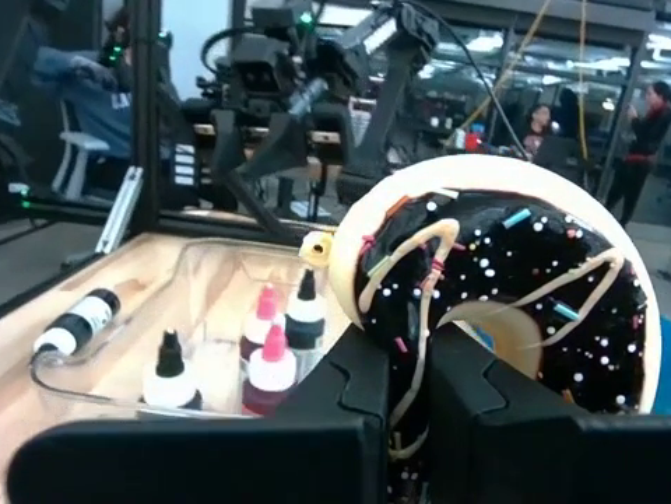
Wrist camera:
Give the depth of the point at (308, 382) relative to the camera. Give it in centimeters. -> 6.8 centimeters
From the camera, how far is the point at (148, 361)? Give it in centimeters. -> 42.9 centimeters
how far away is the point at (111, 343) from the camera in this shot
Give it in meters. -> 0.453 meters
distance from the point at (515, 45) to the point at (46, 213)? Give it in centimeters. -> 437.3 centimeters
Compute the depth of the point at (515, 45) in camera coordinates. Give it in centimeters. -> 409.6 centimeters
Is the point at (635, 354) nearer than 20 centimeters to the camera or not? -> yes
